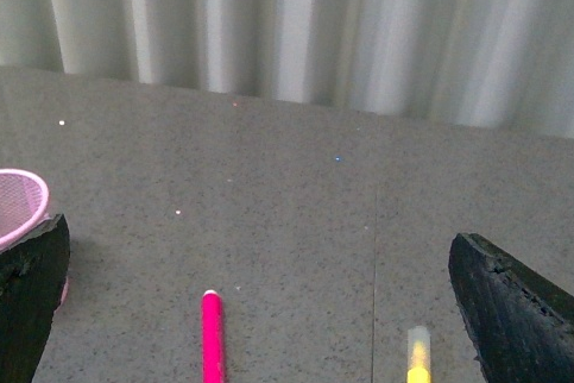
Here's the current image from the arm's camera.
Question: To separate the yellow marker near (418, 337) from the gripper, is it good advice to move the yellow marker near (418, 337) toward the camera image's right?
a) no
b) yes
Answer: b) yes

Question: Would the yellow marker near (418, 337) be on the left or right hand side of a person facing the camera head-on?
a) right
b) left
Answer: b) left

